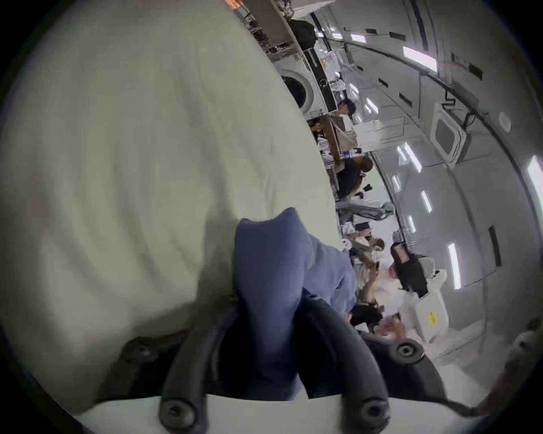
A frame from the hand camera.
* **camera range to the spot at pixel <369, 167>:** 153.9 centimetres
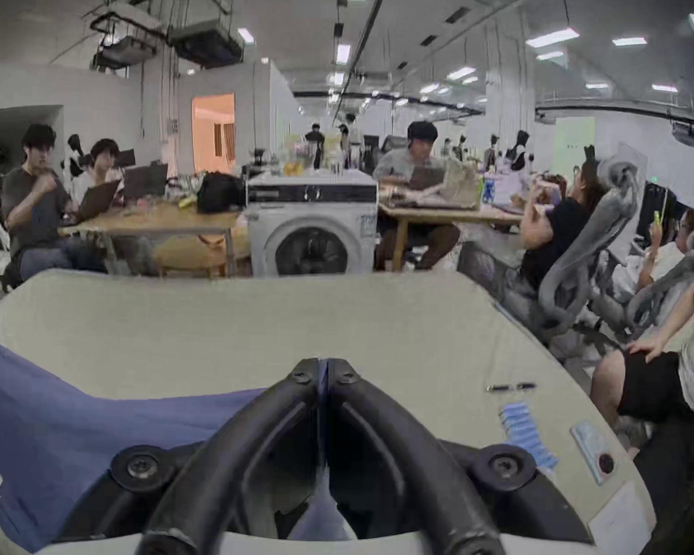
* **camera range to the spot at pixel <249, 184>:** 101.1 centimetres
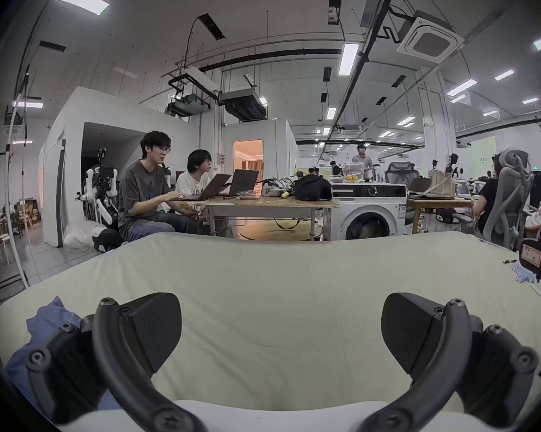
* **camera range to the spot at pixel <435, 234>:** 75.8 centimetres
